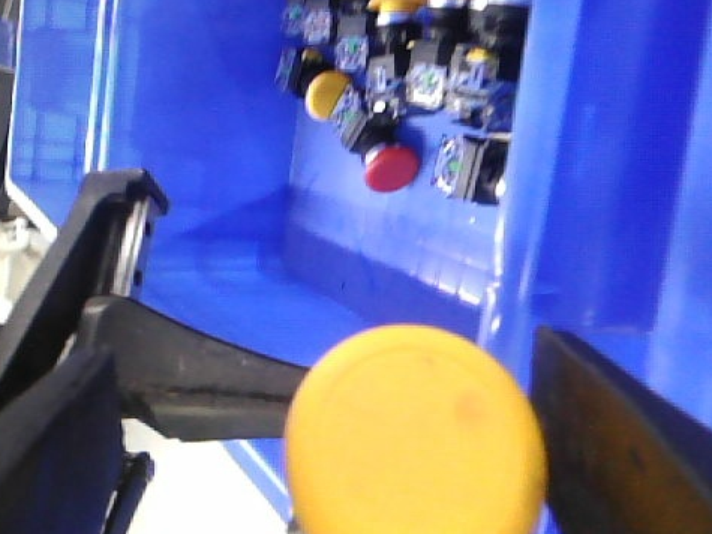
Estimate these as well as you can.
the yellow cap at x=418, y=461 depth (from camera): 9.9 cm
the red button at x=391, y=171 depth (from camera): 47.5 cm
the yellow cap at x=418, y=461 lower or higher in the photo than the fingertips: lower
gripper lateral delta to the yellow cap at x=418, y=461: right: 1.2 cm
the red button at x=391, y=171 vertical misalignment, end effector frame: down: 8.3 cm
